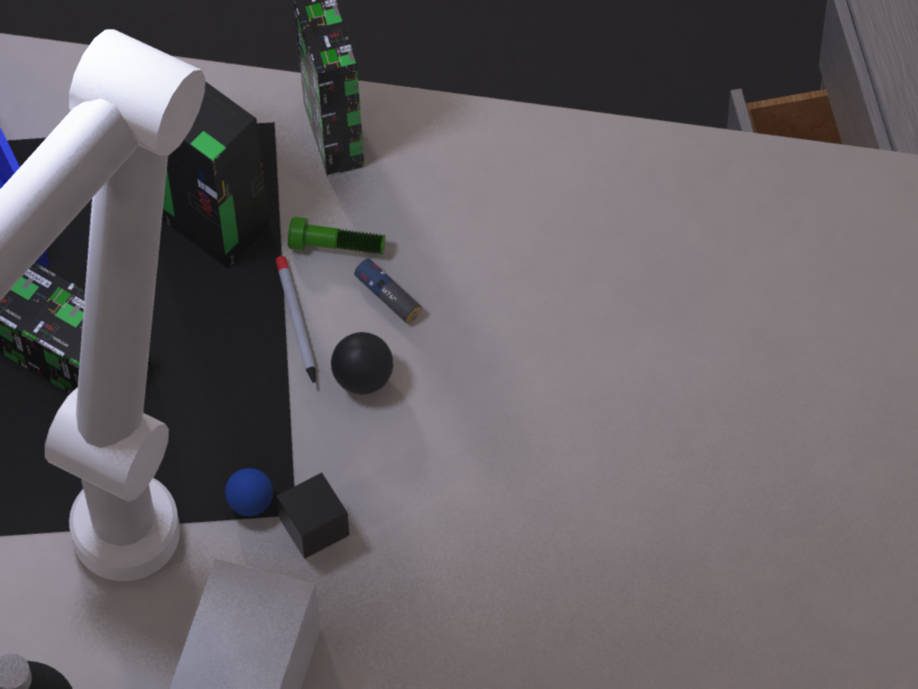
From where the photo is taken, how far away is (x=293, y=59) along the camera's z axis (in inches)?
180.59

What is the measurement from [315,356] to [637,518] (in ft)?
1.102

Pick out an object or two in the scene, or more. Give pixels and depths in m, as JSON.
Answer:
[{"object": "battery", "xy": [387, 291], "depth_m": 3.370}, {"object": "ball", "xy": [361, 362], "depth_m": 3.296}]

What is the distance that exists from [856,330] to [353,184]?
1.611 feet

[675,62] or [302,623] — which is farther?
[675,62]

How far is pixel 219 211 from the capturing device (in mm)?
3316

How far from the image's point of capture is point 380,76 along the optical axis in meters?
4.572

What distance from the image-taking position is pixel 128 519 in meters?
3.190

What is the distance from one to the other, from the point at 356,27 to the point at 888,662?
5.376 feet

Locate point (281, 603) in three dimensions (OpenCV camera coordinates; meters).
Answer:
(-0.151, 0.221, 3.138)

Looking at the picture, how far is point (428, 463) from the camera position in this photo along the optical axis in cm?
330.6

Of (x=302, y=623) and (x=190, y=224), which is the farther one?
(x=190, y=224)

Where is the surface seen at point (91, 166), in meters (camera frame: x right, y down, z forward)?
(-0.280, -0.136, 2.802)

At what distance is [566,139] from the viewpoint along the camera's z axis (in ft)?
11.386

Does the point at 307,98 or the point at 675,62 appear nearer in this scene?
the point at 307,98

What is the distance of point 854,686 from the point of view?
10.476 feet

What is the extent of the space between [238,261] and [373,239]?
0.420ft

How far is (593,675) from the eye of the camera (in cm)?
320.2
